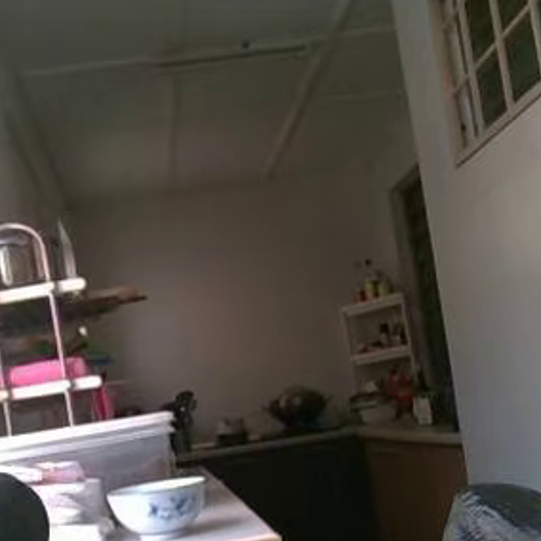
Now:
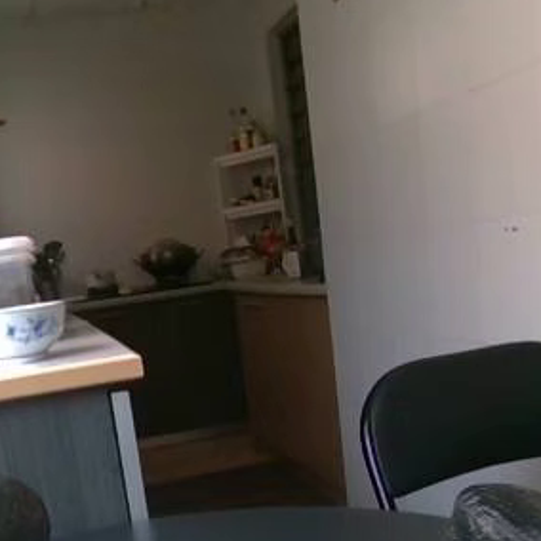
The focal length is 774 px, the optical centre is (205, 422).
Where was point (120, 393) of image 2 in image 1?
out of view
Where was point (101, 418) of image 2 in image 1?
out of view
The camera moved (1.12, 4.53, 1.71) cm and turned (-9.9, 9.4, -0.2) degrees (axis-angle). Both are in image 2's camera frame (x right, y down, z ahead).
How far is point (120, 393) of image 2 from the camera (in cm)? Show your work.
Same point in image 1: out of view, so can't triangulate
Estimated depth: about 82.3 cm
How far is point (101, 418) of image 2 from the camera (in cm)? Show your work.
Same point in image 1: out of view, so can't triangulate
Estimated depth: about 82.3 cm
